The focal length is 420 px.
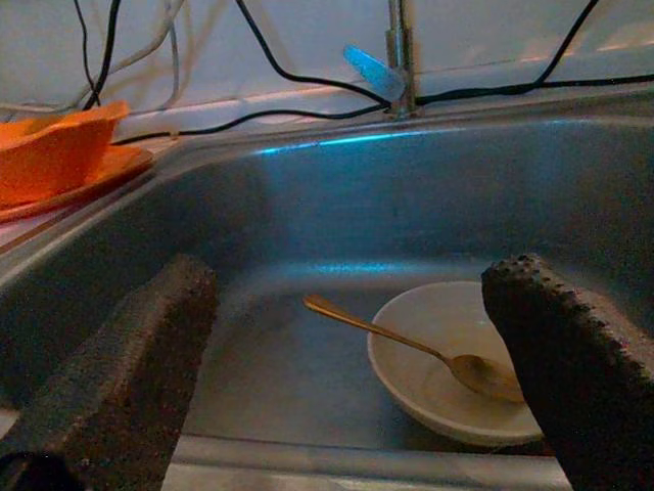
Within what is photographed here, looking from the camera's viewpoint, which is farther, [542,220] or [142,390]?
[542,220]

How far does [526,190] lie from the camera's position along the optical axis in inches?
15.27

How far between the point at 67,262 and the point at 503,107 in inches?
15.68

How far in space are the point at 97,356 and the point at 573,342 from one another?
79 mm

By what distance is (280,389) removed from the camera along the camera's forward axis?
0.356m

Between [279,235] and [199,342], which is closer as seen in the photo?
[199,342]

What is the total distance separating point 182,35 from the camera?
47.1cm

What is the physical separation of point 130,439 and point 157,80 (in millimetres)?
538

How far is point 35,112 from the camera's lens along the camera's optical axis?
55.6cm

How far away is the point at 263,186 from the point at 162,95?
20.7 cm

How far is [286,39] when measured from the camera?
45.4cm

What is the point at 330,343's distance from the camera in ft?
1.286

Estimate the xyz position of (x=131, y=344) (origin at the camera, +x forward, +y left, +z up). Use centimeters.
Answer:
(6.5, 3.1, -1.6)

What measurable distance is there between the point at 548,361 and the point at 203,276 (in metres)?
0.072

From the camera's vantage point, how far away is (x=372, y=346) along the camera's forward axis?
0.306 meters

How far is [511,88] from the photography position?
1.432 ft

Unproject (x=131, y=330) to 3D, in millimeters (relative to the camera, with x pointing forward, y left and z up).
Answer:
(67, 32, -15)

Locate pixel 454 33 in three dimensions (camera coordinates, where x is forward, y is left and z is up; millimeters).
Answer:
(437, -138, 224)

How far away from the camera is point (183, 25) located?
46.4cm

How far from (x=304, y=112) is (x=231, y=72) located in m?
0.101

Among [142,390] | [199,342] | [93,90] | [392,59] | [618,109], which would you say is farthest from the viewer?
[93,90]

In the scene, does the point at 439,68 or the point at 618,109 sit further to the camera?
the point at 439,68

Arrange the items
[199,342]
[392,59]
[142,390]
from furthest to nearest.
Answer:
[392,59] → [199,342] → [142,390]
